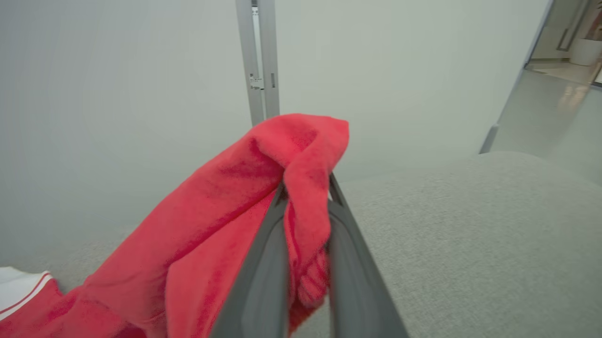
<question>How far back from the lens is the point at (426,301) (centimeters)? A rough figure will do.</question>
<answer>25 centimeters from the camera.</answer>
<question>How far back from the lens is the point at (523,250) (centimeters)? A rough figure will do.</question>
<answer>32 centimeters from the camera.</answer>
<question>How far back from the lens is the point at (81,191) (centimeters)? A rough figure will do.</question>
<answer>55 centimeters from the camera.</answer>
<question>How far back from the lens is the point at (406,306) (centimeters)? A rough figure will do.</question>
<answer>24 centimeters from the camera.</answer>
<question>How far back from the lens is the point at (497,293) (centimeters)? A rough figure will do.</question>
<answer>26 centimeters from the camera.</answer>
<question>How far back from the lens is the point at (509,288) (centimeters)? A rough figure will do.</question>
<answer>26 centimeters from the camera.</answer>
